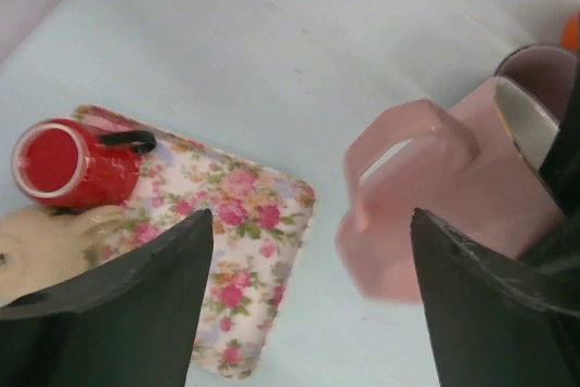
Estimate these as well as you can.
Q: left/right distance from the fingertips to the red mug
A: 0.224 m left
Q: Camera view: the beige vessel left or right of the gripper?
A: left
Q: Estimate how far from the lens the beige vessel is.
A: approximately 0.377 m
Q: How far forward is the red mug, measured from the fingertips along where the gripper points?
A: approximately 0.168 m
